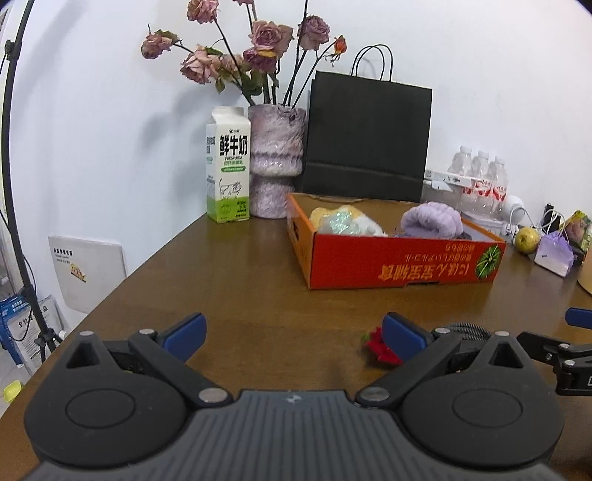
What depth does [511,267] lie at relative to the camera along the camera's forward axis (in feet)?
1.423

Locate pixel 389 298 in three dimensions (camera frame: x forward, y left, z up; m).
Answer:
(0.313, -0.114, -0.062)

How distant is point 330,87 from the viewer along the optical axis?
19.10 inches

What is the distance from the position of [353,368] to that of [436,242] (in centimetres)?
20.0

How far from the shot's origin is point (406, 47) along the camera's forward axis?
20.30 inches

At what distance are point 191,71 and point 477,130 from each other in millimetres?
695

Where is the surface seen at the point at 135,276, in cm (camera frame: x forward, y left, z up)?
(31.3, 20.6, -3.8)

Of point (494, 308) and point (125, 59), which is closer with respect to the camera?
point (494, 308)

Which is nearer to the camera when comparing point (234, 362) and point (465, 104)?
point (234, 362)

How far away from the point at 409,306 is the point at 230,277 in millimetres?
221

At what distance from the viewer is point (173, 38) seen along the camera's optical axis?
398 millimetres

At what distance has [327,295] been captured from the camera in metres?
0.312

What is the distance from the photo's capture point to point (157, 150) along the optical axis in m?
0.649

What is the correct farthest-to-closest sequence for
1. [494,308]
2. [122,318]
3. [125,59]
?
[125,59] > [494,308] > [122,318]

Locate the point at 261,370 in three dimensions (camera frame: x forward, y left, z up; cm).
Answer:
(20.0, 2.6, -9.7)

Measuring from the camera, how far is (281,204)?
0.575 metres

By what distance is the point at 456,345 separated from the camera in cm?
8.0

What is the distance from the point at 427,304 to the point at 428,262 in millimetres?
57

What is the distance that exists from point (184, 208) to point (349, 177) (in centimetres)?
44.4

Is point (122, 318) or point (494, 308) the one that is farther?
point (494, 308)

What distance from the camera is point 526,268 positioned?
43.1 cm

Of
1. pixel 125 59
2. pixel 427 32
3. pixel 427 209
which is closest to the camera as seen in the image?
pixel 427 209

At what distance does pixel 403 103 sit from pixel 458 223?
28.5 cm
